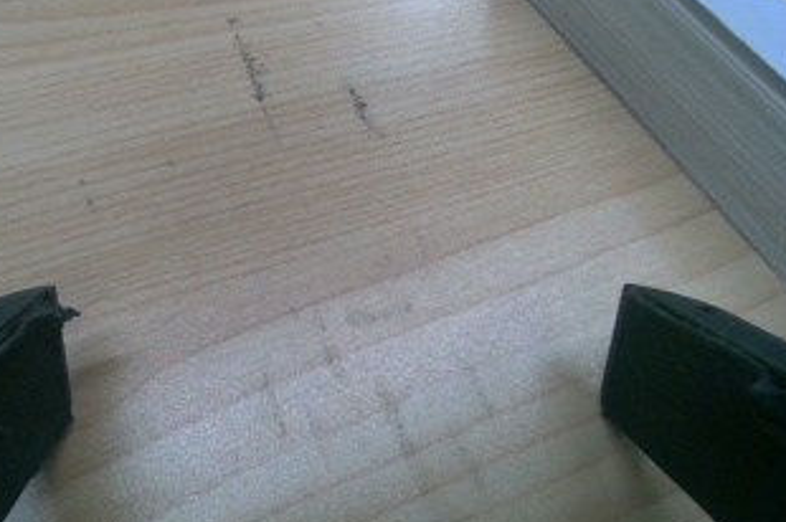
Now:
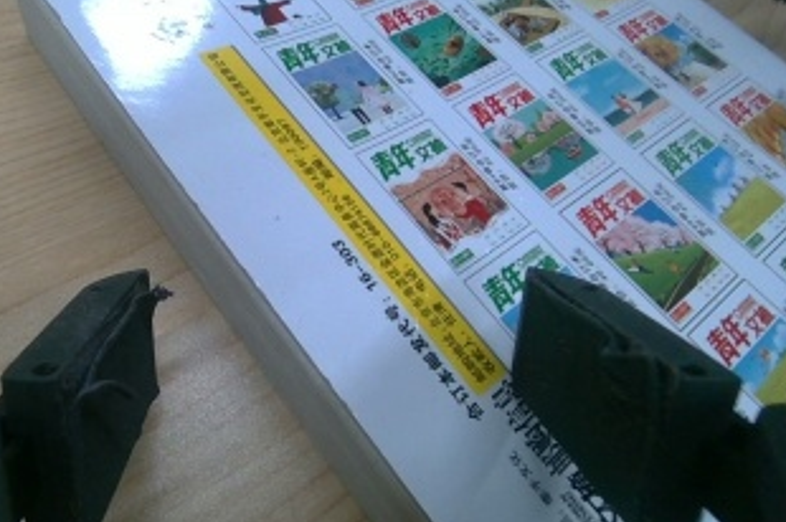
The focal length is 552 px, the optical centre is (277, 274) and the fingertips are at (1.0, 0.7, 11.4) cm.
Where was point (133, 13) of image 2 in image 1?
out of view
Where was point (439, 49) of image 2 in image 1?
out of view
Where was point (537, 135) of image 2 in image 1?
out of view
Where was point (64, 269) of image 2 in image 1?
[580, 193]
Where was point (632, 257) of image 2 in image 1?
out of view
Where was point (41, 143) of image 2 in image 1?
[533, 68]
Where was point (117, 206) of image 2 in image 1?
[624, 137]
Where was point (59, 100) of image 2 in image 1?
[542, 29]
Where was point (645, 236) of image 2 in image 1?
out of view
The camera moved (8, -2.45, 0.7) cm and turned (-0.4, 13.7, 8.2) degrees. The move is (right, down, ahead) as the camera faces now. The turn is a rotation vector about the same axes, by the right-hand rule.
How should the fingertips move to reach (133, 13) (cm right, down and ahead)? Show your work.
In image 1: out of view, so can't triangulate
Depth by eye: about 12.1 cm
Right of the camera = (x - centre x) * depth / focal length = (133 - 277) * 12.1 / 552 = -3.2 cm
Down from the camera = (y - centre y) * depth / focal length = (13 - 274) * 12.1 / 552 = -5.7 cm
Offset = (right, down, depth) - fingertips = (-3.2, -5.7, 12.1) - (1.0, 0.7, 11.4) = (-4.2, -6.4, 0.7) cm
Is that point where the fingertips would close? no
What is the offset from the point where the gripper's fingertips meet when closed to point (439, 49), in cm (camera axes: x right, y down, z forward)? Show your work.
In image 1: out of view, so can't triangulate
Depth by eye: about 14.4 cm
Right of the camera = (x - centre x) * depth / focal length = (439 - 277) * 14.4 / 552 = 4.2 cm
Down from the camera = (y - centre y) * depth / focal length = (49 - 274) * 14.4 / 552 = -5.9 cm
Offset = (right, down, depth) - fingertips = (4.2, -5.9, 14.4) - (1.0, 0.7, 11.4) = (3.2, -6.6, 3.0) cm
Is that point where the fingertips would close? no
